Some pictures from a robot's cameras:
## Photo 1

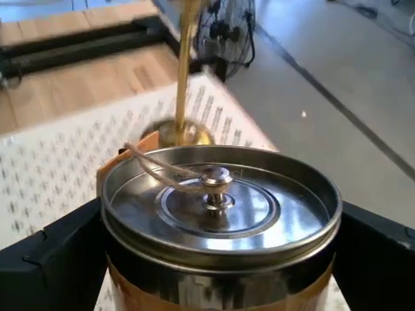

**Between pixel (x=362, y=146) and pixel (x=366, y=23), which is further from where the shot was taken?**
pixel (x=366, y=23)

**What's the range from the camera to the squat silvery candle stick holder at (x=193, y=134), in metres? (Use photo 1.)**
0.235 m

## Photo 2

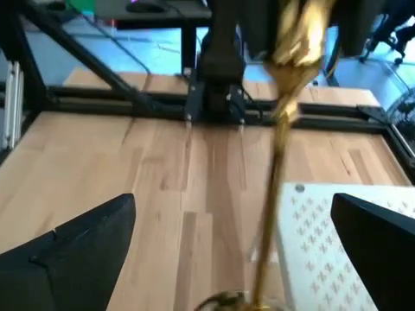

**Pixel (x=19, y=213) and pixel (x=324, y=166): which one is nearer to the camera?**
pixel (x=19, y=213)

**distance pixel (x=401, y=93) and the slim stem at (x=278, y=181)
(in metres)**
2.925 m

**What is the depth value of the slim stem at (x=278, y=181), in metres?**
0.103 m

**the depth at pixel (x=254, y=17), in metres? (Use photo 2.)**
0.089 m

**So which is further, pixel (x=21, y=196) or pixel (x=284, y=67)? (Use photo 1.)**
pixel (x=284, y=67)

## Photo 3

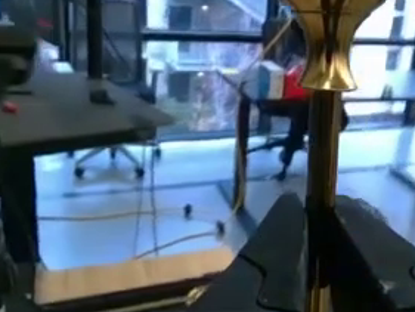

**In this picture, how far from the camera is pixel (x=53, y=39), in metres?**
1.110 m

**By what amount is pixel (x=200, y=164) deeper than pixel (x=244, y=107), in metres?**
0.927 m

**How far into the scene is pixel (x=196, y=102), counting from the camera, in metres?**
3.979 m

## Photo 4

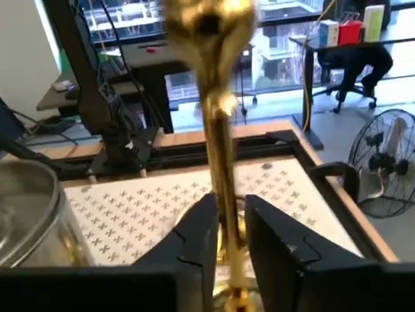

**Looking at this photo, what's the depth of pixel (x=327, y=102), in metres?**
3.096 m

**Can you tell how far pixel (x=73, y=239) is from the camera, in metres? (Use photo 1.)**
0.069 m

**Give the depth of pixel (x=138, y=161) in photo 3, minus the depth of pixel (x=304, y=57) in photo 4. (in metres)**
1.286 m

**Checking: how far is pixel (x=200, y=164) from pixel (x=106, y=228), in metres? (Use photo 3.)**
1.066 m

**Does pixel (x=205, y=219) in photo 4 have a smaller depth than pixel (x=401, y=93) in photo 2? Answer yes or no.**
yes

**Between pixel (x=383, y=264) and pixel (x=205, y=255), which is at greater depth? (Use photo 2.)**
pixel (x=205, y=255)

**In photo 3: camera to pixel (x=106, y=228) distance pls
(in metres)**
2.722 m

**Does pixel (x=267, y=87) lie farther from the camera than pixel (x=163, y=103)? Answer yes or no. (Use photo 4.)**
yes

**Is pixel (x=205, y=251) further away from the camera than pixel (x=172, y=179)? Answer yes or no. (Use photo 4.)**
no

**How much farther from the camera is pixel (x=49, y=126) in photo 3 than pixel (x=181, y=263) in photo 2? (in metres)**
0.812 m

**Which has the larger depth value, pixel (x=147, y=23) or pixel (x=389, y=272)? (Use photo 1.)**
pixel (x=147, y=23)

